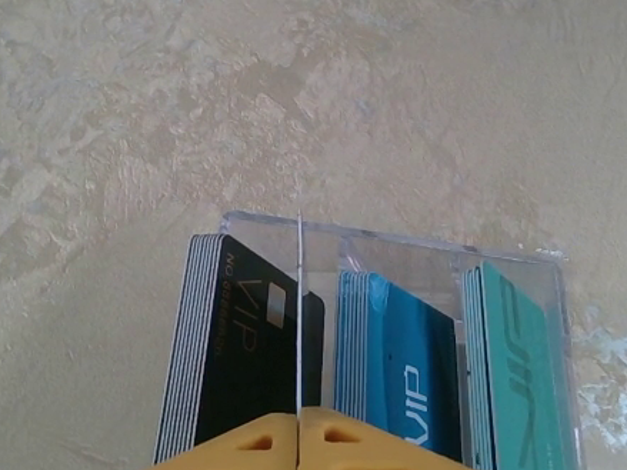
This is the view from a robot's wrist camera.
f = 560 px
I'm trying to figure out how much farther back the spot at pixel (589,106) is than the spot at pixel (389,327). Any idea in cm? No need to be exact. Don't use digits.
Ten centimetres.

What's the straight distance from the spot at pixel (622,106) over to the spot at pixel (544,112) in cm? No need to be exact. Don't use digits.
Four centimetres.

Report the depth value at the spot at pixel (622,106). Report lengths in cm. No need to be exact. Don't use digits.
Twenty-five centimetres.

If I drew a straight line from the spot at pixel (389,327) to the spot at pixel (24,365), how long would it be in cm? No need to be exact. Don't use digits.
Thirteen centimetres.

